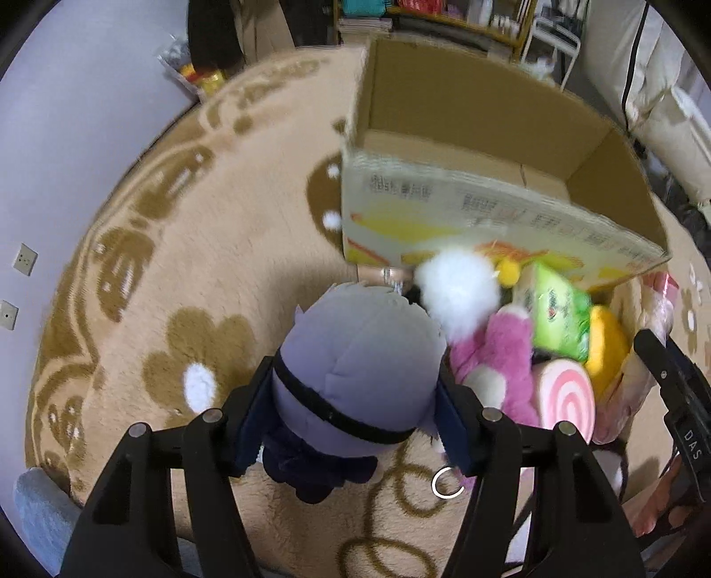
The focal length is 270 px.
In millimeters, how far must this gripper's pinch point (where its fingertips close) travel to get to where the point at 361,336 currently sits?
45

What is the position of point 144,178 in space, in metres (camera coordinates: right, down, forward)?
(-0.254, -0.137, 0.244)

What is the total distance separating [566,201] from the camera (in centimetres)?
22.1

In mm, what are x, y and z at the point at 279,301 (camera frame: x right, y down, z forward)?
(-51, 8, 188)

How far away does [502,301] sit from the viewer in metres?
0.155

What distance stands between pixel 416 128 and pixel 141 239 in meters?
0.287

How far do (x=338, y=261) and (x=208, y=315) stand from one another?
106mm

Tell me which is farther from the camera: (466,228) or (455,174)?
(466,228)

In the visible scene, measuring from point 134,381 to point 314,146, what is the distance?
0.863 feet

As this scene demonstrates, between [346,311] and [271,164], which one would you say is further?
[271,164]

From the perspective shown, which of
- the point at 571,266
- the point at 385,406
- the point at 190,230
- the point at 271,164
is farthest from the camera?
the point at 271,164

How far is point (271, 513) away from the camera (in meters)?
0.133

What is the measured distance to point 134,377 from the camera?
16.1 centimetres

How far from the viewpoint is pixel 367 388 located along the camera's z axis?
8.3 centimetres

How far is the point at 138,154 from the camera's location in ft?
2.469

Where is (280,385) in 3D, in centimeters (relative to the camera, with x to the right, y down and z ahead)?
(-2.6, 3.4, 9.2)

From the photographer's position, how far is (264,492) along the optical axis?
0.139m

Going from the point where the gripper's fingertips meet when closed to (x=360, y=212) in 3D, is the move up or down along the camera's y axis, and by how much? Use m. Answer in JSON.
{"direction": "up", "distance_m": 0.073}

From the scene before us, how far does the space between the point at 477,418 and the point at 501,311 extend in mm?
81

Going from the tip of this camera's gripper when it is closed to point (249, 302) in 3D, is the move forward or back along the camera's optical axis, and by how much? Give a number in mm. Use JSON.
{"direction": "forward", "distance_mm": 58}

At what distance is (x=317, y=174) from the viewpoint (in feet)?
0.736

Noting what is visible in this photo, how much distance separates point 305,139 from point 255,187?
0.073 m

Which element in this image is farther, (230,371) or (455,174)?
(230,371)

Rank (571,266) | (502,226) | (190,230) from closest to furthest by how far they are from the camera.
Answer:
(502,226), (571,266), (190,230)

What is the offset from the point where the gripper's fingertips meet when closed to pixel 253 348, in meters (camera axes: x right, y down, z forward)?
(-0.066, 0.005, 0.045)

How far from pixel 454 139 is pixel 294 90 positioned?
0.710 feet

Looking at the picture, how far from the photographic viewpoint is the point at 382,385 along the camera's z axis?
8.4 cm
